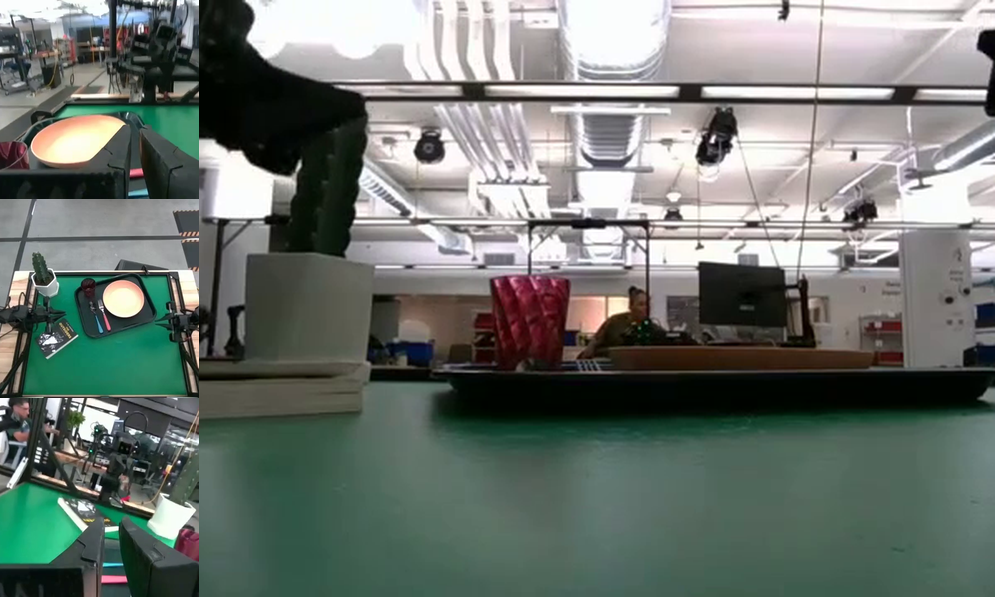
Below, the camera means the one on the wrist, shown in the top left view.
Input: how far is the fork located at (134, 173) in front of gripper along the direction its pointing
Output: 19.9cm
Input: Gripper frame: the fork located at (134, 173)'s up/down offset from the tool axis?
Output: down 21.2cm
